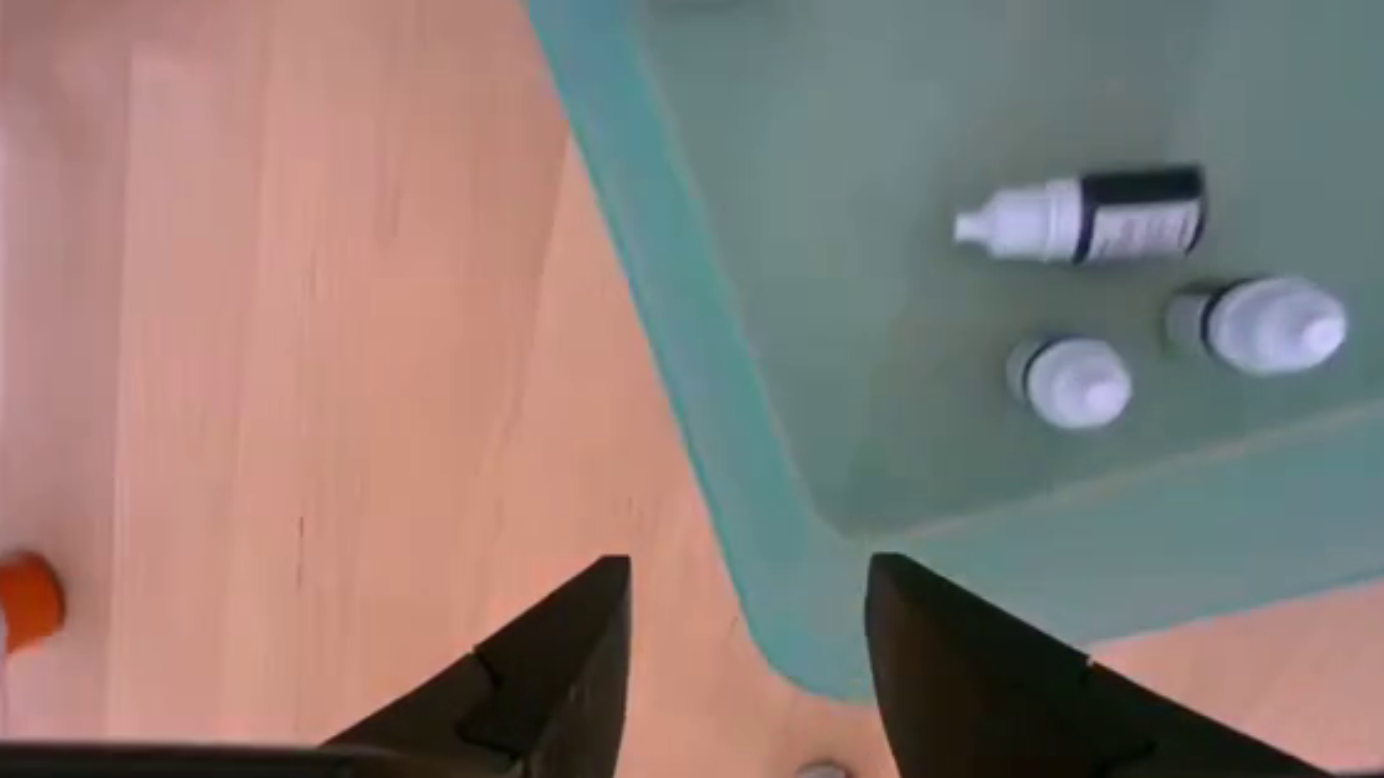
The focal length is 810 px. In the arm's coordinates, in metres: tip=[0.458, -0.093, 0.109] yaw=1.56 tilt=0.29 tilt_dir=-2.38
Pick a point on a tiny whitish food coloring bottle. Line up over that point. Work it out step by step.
Tiny whitish food coloring bottle: at (1072, 381)
Spot straight below the gripper: (779, 473)
Gap right in the image ≈ 0.060 m
Gap up in the image ≈ 0.027 m
Image right, in the arm's axes = (cos(yaw), sin(yaw)) = (cos(1.56), sin(1.56)) = (0.011, 1.000)
Image up, in the arm's axes = (-sin(yaw), cos(yaw)) = (-1.000, 0.011)
Move = gap right × image right + gap up × image up = 0.060 × (0.011, 1.000) + 0.027 × (-1.000, 0.011) = (-0.026, 0.060) m
Target = tip + move = (0.458, -0.093) + (-0.026, 0.060) = (0.432, -0.033) m
Length of the move = √((-0.026)² + 0.060²) = 0.065 m
Lined up before the move (within 0.02 m)? 0.065 ≥ 0.02, so no
